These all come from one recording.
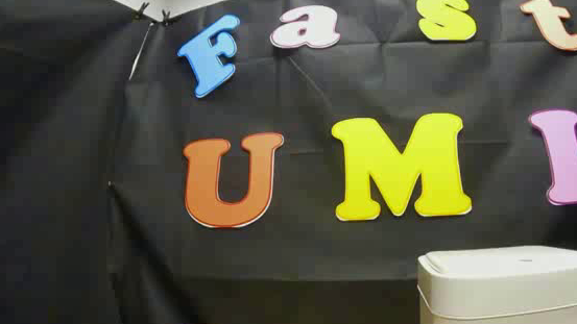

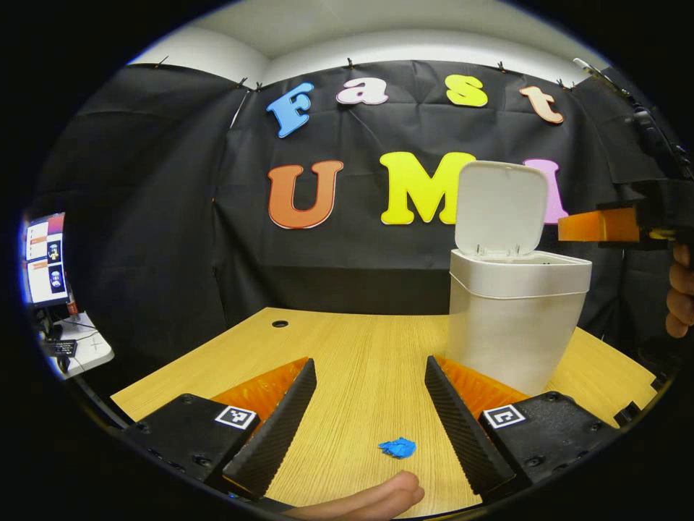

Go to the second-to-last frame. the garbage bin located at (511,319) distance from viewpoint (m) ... 0.206
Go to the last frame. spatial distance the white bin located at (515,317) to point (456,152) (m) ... 0.703
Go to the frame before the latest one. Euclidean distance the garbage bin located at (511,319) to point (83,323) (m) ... 0.944
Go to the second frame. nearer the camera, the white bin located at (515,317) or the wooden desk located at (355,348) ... white bin
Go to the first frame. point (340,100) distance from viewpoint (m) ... 0.873
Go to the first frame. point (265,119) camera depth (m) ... 0.900
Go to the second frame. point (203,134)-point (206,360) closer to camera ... point (206,360)
